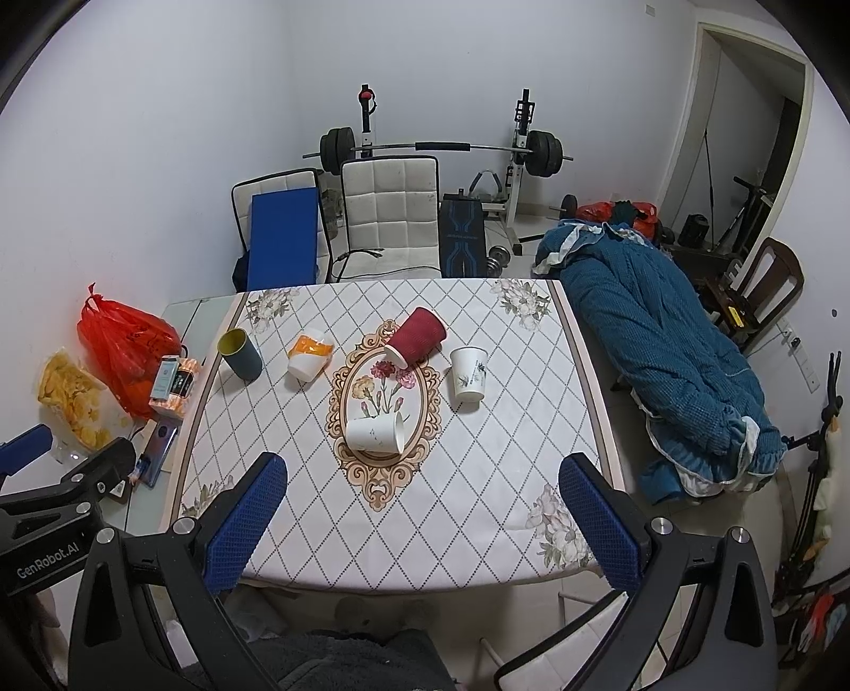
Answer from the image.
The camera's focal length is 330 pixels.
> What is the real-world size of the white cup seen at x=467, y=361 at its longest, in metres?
Probably 0.100m.
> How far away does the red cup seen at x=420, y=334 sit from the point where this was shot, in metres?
Somewhere near 0.619m.
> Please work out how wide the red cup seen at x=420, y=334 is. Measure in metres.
0.075m, roughly.
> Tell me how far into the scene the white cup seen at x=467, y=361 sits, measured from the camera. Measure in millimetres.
Roughly 586mm.
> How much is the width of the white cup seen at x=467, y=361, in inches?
I'd put it at 2.4in.
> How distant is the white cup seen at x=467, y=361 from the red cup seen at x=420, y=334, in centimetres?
It's about 10.4cm.
